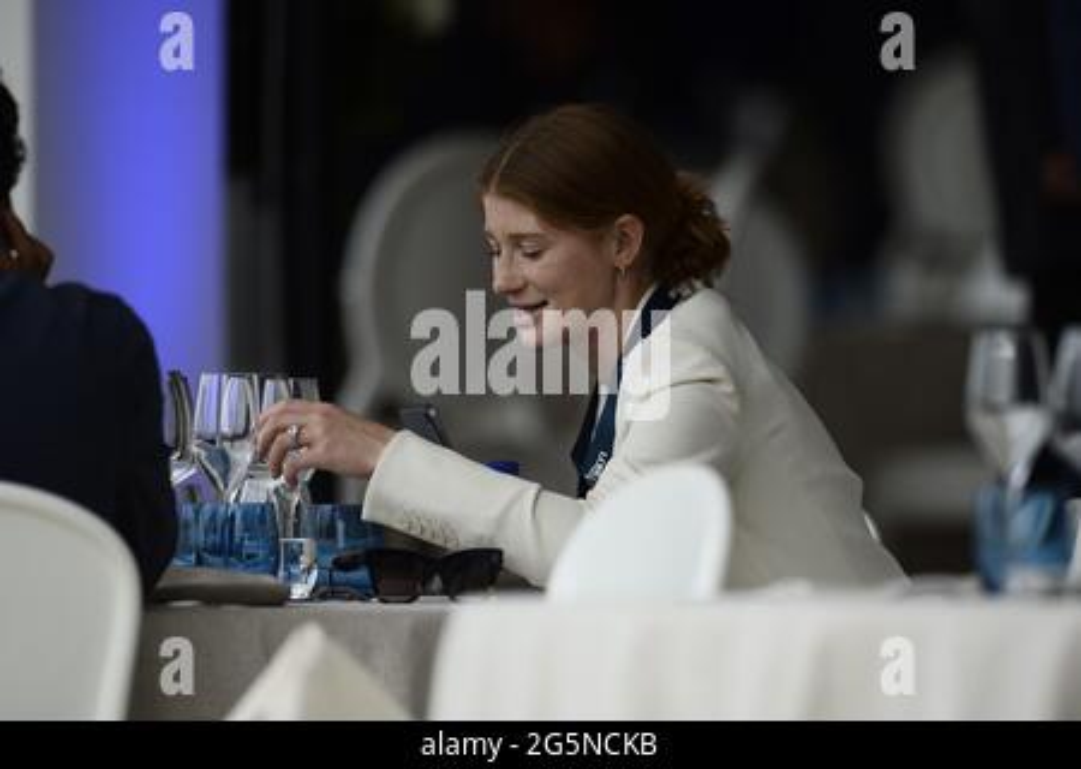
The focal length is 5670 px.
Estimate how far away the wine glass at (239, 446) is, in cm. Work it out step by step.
Endpoints: (241, 373), (233, 502)
Real size: about 14.9 cm
Size in pixels = sqrt((241 - 233)^2 + (502 - 373)^2) = 129 px
Distance = focal length * real size / size in pixels = 5670 * 14.9 / 129 = 654.9 cm
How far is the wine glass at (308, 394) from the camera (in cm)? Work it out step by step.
Endpoints: (298, 377), (309, 481)
Real size: about 12.5 cm
Size in pixels = sqrt((309 - 298)^2 + (481 - 377)^2) = 105 px
Distance = focal length * real size / size in pixels = 5670 * 12.5 / 105 = 675.0 cm
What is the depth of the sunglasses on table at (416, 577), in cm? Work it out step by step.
Endpoints: (330, 573), (499, 576)
Real size: about 19.3 cm
Size in pixels = sqrt((499 - 330)^2 + (576 - 573)^2) = 169 px
Distance = focal length * real size / size in pixels = 5670 * 19.3 / 169 = 647.5 cm
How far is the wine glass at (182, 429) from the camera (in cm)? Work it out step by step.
Endpoints: (177, 369), (182, 483)
Real size: about 13.4 cm
Size in pixels = sqrt((182 - 177)^2 + (483 - 369)^2) = 114 px
Distance = focal length * real size / size in pixels = 5670 * 13.4 / 114 = 666.5 cm
